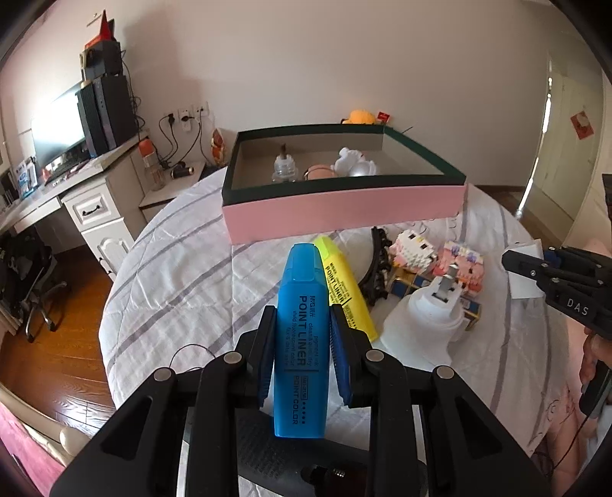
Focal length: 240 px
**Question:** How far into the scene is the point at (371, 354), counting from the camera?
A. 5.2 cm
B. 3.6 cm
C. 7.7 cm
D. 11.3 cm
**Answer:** C. 7.7 cm

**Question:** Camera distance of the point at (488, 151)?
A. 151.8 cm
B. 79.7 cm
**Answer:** A. 151.8 cm

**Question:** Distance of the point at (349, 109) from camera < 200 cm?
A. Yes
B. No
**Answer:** A. Yes

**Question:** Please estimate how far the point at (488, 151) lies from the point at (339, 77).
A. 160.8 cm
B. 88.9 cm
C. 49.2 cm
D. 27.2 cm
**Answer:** A. 160.8 cm

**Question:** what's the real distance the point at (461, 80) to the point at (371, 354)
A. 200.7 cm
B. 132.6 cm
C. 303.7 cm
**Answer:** A. 200.7 cm

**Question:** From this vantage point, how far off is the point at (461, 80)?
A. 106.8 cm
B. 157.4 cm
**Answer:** A. 106.8 cm

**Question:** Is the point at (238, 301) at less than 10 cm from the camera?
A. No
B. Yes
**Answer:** A. No

